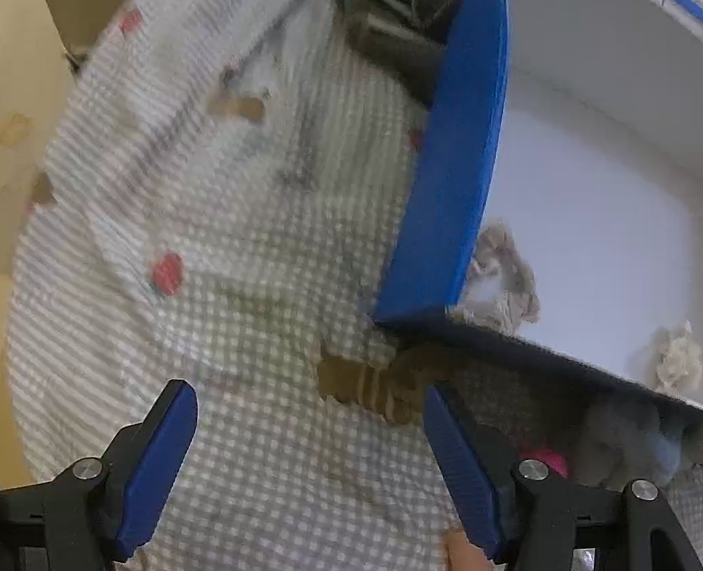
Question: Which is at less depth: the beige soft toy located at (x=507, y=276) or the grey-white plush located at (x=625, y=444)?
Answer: the grey-white plush

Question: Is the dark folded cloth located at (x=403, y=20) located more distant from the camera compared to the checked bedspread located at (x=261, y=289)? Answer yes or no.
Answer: yes

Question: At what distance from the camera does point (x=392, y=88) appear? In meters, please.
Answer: 0.288 meters

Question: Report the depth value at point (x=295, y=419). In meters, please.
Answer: 0.195 meters

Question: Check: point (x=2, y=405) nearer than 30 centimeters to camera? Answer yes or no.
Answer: no

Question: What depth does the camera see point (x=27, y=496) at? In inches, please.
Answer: 2.3 inches

